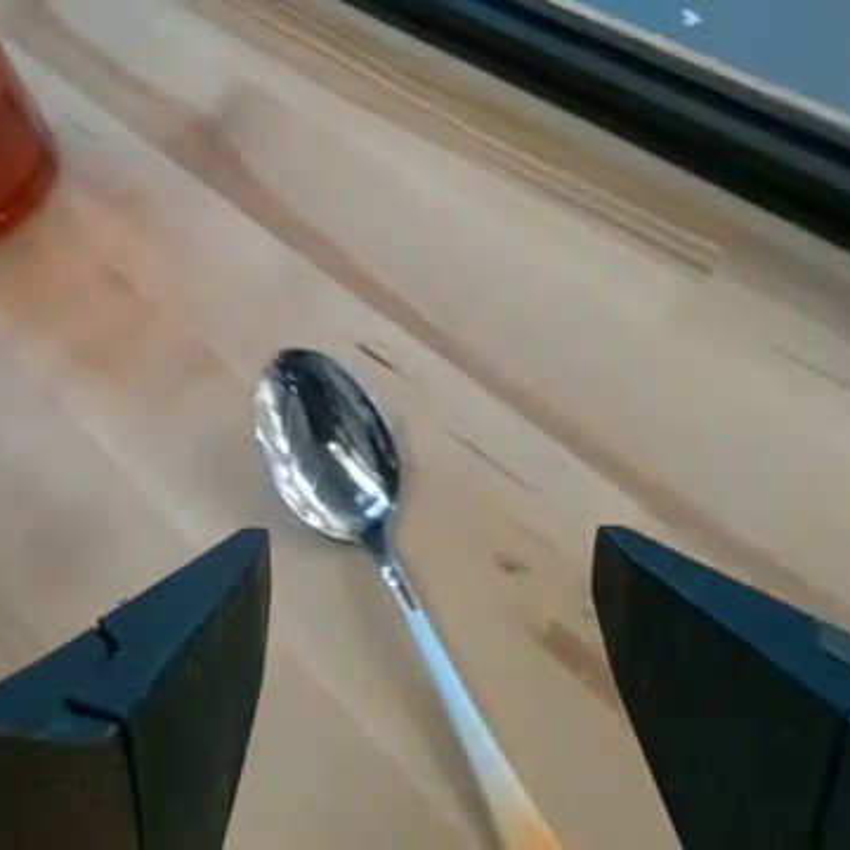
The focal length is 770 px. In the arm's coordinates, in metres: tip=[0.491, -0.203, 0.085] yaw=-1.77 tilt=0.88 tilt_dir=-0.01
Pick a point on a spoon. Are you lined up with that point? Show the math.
Spoon: pixel (338, 459)
Spot straight below the gripper: (491, 670)
Offset right in the picture ~ -0.034 m
Offset up in the picture ~ 0.052 m
Picture right, in the arm's axes = (cos(yaw), sin(yaw)) = (cos(-1.77), sin(-1.77)) = (-0.198, -0.980)
Picture up, in the arm's axes = (-sin(yaw), cos(yaw)) = (0.980, -0.198)
Move = offset right * picture right + offset up * picture up = -0.034 * (-0.198, -0.980) + 0.052 * (0.980, -0.198) = (0.058, 0.023) m
Target = tip + move = (0.491, -0.203) + (0.058, 0.023) = (0.549, -0.180) m
Length of the move = sqrt(0.058**2 + 0.023**2) = 0.062 m
Lined up (within 0.02 m)? 0.062 >= 0.02, so no
